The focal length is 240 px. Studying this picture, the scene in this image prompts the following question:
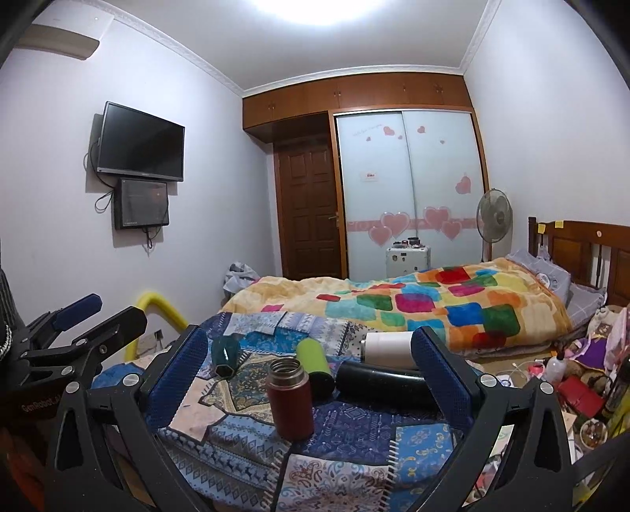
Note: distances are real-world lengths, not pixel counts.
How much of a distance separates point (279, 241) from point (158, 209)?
6.558ft

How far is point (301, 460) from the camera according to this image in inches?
9.74

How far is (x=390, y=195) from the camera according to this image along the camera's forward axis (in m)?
2.189

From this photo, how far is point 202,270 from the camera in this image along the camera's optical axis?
1834 mm

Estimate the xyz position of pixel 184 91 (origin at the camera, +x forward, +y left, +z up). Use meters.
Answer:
(1.467, 1.027, 1.405)

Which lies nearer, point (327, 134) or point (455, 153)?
point (455, 153)

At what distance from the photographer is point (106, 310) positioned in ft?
3.213

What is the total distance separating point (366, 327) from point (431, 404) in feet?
1.512

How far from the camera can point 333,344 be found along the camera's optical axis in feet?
2.417

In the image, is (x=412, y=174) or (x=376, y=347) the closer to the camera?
(x=376, y=347)

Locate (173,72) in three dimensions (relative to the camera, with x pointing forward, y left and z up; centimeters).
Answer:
(128.4, 108.2, 151.3)

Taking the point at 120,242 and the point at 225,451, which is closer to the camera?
the point at 225,451

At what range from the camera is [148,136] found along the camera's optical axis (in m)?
1.150

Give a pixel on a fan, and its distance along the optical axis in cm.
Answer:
(493, 216), 145.6 cm

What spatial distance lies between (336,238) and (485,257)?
1.760 metres

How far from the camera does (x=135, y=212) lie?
1.129 m

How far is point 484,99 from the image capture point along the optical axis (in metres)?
1.420

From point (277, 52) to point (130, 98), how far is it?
4.628 ft
